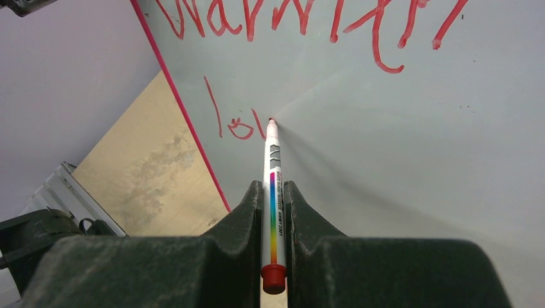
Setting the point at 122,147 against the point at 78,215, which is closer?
the point at 78,215

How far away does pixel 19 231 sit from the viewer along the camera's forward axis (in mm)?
294

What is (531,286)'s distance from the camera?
0.648 feet

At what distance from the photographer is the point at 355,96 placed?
0.165 m

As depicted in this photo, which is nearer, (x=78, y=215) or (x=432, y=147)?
(x=432, y=147)

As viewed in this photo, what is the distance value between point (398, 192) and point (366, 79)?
0.089 metres

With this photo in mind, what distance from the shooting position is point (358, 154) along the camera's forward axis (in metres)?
0.193

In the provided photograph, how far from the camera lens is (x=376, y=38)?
0.139m

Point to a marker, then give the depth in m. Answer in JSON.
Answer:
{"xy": [272, 167], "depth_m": 0.160}

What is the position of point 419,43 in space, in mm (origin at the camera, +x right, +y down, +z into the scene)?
(67, -54, 131)

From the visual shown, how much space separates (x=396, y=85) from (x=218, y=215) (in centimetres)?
30.8

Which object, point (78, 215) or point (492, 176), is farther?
point (78, 215)

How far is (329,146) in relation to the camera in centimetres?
20.1

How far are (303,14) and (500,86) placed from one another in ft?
0.332

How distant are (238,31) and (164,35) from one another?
0.069 m

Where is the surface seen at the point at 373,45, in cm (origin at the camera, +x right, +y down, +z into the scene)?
(4.9, -5.8, 14.2)

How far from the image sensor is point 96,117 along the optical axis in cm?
56.7

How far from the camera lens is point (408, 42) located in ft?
0.437
